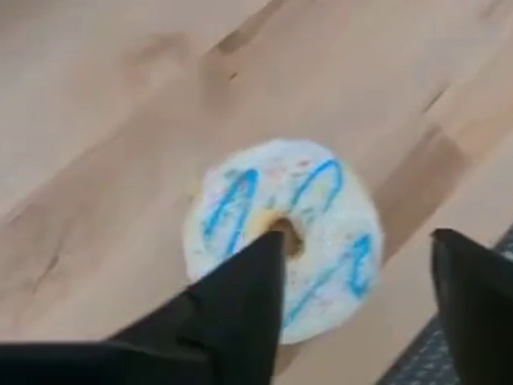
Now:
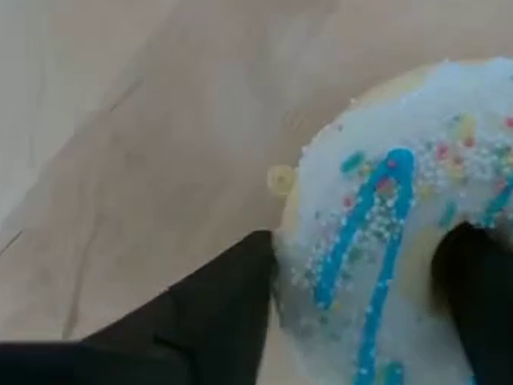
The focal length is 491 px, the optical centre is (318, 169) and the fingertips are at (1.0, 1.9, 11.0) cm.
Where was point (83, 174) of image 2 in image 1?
[78, 179]
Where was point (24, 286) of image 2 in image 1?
[24, 240]
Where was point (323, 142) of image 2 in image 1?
[217, 168]
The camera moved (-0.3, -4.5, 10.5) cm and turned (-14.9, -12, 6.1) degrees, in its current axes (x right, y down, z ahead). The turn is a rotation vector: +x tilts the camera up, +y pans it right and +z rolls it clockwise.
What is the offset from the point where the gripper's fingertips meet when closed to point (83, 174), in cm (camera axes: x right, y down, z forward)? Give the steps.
Same point in image 1: (78, 179)
Lens distortion: small
Corrected for the turn = (78, 179) rotated by (14.9, 12, -6.1) degrees = (187, 72)
Shift in x = 187 − 83 = 104 px
Pixels from centre = 187 − 318 = -131 px
Depth = (focal length × move right − pixels from centre × move ahead) / shift = (491 × (-0.3) − (-131) × 10.5) / 104 = (-147.3 − (-1375.5)) / 104 = 1228.2 / 104 = 11.8 cm
Right of the camera = (x − centre x) × depth / focal length = (83 − 318) × 11.8 / 491 = -5.6 cm
Down from the camera = (y − centre y) × depth / focal length = (174 − 169) × 11.8 / 491 = 0.1 cm
From the fingertips = (right, down, depth) − fingertips = (-5.6, 0.1, 11.8) − (1.0, 1.9, 11.0) = (-6.6, -1.8, 0.8) cm
If I closed now, would that point be between the fingertips? no
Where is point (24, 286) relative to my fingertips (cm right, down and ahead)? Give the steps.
Same point in image 1: (24, 240)
Lens distortion: small
Corrected for the turn = (24, 240) rotated by (14.9, 12, -6.1) degrees = (154, 133)
Shift in y = 133 − 286 = -153 px
Pixels from centre = 133 − 169 = -36 px
Depth = (focal length × move down − pixels from centre × move ahead) / shift = (491 × (-4.5) − (-36) × 10.5) / (-153) = (-2209.5 − (-378)) / (-153) = -1831.5 / (-153) = 12.0 cm
Right of the camera = (x − centre x) × depth / focal length = (24 − 318) × 12.0 / 491 = -7.2 cm
Down from the camera = (y − centre y) × depth / focal length = (286 − 169) × 12.0 / 491 = 2.9 cm
From the fingertips = (right, down, depth) − fingertips = (-7.2, 2.9, 12.0) − (1.0, 1.9, 11.0) = (-8.2, 1.0, 1.0) cm
If I closed now, would that point be between the fingertips? no
